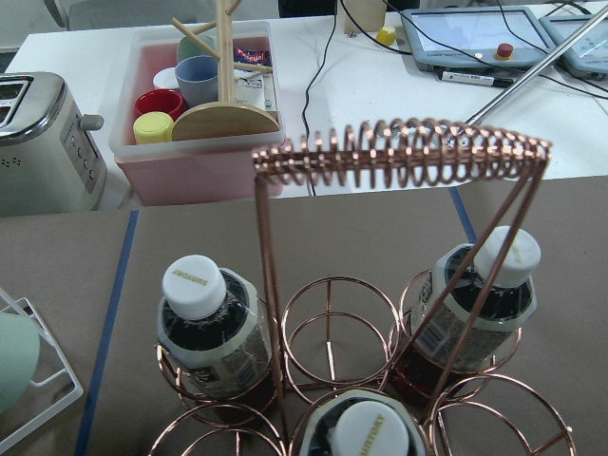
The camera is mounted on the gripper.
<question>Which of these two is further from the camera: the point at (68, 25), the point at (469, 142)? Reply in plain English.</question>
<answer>The point at (68, 25), by depth.</answer>
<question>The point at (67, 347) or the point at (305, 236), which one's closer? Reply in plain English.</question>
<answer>The point at (67, 347), I think.</answer>
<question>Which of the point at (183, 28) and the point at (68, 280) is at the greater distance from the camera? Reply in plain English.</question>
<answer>Looks like the point at (183, 28).</answer>
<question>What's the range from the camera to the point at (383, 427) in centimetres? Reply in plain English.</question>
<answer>18.2 cm or so.</answer>
